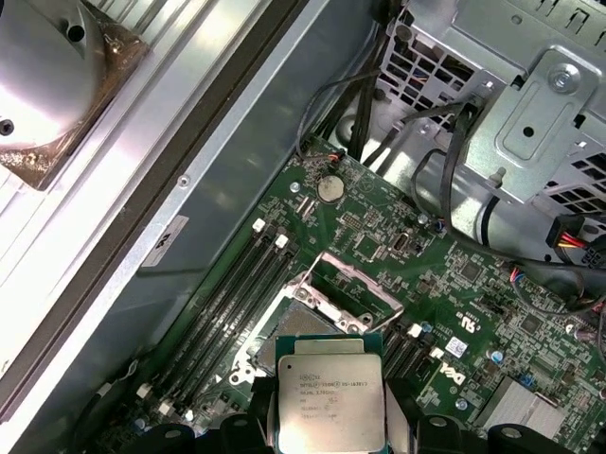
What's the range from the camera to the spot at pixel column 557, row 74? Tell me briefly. About 0.207 m from the camera.
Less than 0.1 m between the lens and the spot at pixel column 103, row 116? no
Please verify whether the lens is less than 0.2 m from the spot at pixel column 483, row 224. no
